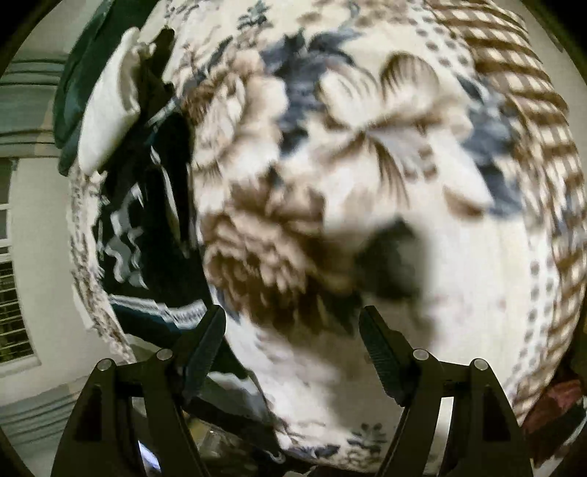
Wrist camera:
Please tell me the depth of point [229, 91] as seen from the camera. (Unit: mm) -> 194 millimetres.
Which one is more distant from the lens: point [287, 149] or point [189, 84]? -> Point [189, 84].
Looking at this photo, is point [379, 402] or point [175, 283] farther from where the picture was taken? -> Point [175, 283].
Depth reading at point [449, 311]? (Unit: mm) -> 129 millimetres.
From the camera, how far is point [352, 182]? (Unit: mm) -> 151 millimetres.
I'm wondering how far point [189, 84] is from point [379, 402]. (Unit: mm) -> 456 millimetres.
